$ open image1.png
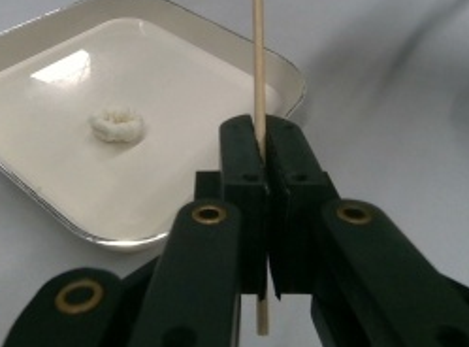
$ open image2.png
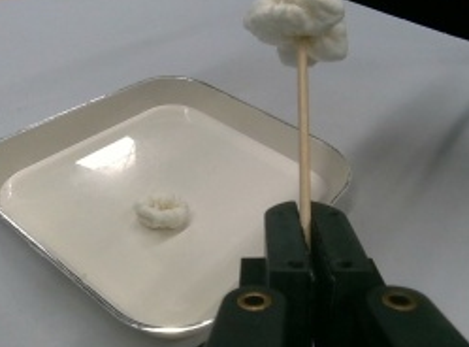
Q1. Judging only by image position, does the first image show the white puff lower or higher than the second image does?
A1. higher

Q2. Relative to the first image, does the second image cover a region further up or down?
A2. up

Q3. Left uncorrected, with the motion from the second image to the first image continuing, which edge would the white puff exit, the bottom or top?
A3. top

